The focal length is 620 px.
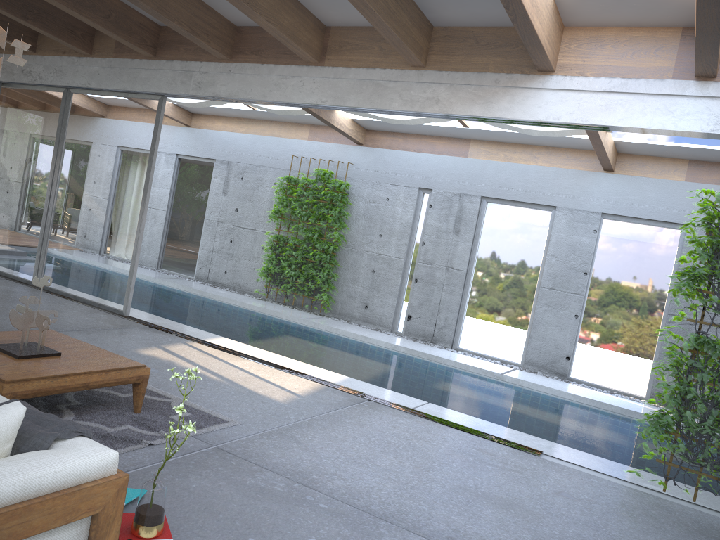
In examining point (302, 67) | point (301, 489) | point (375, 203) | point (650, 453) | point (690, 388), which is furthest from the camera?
point (375, 203)

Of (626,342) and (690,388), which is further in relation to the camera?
(626,342)

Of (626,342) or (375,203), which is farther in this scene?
(375,203)

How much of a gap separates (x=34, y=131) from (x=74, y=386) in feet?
20.5

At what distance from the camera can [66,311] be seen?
7288mm

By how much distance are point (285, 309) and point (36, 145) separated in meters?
4.61

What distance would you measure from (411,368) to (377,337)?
1.69 m

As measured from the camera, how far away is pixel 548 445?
5525 millimetres

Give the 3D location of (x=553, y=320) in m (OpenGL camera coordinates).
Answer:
(2.86, -0.75, -9.24)

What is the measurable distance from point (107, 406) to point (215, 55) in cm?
411

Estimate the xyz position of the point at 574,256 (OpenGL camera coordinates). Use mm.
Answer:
(3147, 191, -9135)

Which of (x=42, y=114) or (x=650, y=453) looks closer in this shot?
(x=650, y=453)

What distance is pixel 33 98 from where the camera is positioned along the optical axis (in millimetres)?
8773

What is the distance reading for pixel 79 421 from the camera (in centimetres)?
397

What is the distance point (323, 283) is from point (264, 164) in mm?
2734

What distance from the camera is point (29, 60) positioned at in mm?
8590

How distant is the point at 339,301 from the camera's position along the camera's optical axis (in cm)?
1102

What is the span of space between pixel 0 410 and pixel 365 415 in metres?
3.51

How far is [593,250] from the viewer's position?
355 inches

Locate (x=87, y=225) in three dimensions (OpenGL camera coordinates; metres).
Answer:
(-3.54, 0.58, -8.10)

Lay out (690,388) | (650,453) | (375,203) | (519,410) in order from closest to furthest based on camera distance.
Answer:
(690,388)
(650,453)
(519,410)
(375,203)

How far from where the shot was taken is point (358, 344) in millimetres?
9240

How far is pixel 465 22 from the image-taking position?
5475 mm
